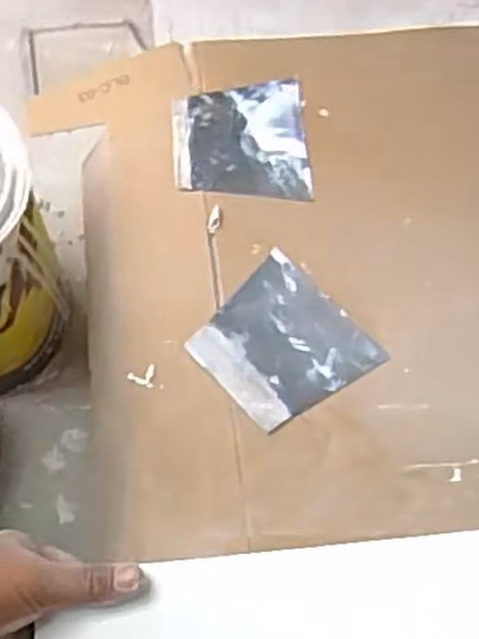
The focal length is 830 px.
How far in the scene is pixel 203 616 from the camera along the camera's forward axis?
0.471 meters

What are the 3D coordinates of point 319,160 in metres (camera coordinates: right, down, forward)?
(0.061, -0.121, 0.645)

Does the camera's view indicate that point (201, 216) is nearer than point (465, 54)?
Yes

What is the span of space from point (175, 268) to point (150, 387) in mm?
91

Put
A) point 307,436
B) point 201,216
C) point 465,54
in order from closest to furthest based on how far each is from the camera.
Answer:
point 307,436 < point 201,216 < point 465,54

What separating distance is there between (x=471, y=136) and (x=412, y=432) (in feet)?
0.857

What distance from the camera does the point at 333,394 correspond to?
0.549 m

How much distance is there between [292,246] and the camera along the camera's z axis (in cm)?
59.7

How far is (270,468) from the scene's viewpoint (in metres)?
0.526

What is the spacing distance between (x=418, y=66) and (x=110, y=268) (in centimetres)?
30.3

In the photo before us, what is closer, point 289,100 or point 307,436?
point 307,436

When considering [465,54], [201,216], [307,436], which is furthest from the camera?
[465,54]

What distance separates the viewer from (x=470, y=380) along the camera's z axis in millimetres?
562

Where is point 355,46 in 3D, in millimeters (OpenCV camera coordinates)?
(95, -222, 691)

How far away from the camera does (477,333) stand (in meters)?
0.580

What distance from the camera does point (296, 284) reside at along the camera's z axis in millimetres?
586

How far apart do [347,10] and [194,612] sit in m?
0.507

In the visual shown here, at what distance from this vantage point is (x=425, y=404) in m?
0.551

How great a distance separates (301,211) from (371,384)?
5.65 inches

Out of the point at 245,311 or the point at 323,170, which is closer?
the point at 245,311

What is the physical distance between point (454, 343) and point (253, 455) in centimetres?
16.5

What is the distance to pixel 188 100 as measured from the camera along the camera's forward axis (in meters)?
0.647

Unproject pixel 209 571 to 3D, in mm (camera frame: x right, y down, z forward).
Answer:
(-18, 149, 480)
